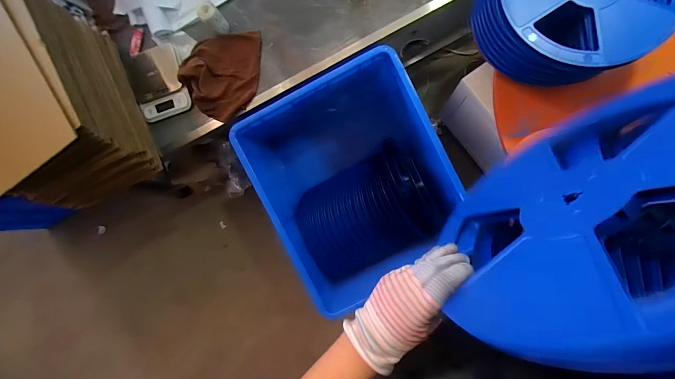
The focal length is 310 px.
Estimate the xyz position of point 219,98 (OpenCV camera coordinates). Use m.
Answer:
(-0.329, -0.253, 0.865)

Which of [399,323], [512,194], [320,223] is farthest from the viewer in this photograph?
[320,223]

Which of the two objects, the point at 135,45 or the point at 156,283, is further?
the point at 156,283

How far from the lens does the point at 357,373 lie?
1.074 feet

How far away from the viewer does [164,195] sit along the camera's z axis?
4.604ft

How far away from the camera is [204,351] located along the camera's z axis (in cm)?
136.6

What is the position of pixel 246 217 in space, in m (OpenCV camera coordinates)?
(-0.393, 0.119, 1.345)

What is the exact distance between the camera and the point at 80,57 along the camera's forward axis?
0.72 m

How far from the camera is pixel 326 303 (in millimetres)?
860

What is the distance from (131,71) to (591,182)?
1.10 m

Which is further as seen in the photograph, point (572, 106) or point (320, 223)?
point (320, 223)

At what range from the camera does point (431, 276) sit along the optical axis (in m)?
0.32

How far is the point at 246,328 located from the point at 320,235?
2.618 feet

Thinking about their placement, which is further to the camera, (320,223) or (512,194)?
(320,223)

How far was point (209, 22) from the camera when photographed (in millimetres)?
813

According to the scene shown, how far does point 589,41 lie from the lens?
59.4cm

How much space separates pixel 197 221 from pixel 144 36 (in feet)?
2.25

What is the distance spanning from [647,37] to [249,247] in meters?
1.38

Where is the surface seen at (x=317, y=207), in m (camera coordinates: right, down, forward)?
(-0.064, 0.056, 0.988)

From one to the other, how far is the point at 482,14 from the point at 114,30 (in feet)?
3.28

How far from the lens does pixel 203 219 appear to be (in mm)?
1278

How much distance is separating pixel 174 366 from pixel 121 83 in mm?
1136

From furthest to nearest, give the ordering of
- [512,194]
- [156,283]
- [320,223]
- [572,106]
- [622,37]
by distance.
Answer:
[156,283]
[320,223]
[572,106]
[622,37]
[512,194]
